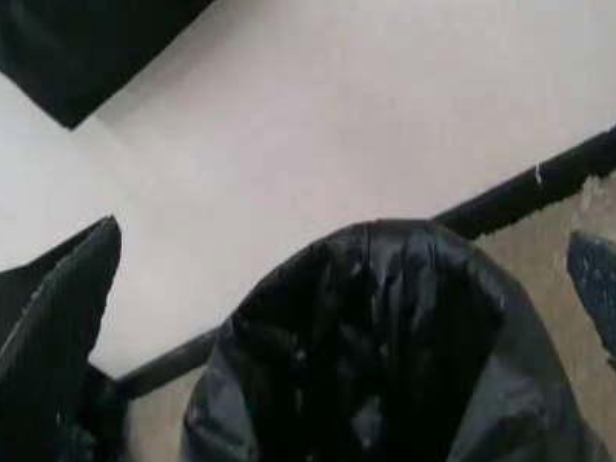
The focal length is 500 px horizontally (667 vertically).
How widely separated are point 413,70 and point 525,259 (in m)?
0.243

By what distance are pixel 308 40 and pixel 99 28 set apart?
0.198 metres

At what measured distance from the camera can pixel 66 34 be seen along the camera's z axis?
0.453 m

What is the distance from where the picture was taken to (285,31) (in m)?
0.488

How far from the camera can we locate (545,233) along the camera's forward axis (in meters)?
0.619

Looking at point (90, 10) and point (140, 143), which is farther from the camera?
point (140, 143)

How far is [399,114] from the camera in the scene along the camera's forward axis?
550 millimetres

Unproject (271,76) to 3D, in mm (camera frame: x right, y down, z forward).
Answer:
(-40, -122, 522)

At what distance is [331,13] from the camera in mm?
474

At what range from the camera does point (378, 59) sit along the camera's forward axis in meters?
0.504

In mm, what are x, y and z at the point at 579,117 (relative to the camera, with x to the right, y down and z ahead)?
(288, -91, 544)

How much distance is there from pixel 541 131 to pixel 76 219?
0.590m

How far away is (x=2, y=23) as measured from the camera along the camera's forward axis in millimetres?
444

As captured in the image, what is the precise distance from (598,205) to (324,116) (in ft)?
1.078

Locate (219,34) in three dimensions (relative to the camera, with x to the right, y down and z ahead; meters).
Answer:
(-0.090, -0.146, 0.491)

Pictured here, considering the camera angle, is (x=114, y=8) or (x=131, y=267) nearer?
(x=114, y=8)

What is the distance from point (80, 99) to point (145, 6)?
0.399 ft

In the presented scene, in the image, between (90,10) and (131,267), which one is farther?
(131,267)

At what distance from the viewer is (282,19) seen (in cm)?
48.0

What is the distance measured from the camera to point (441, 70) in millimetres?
511
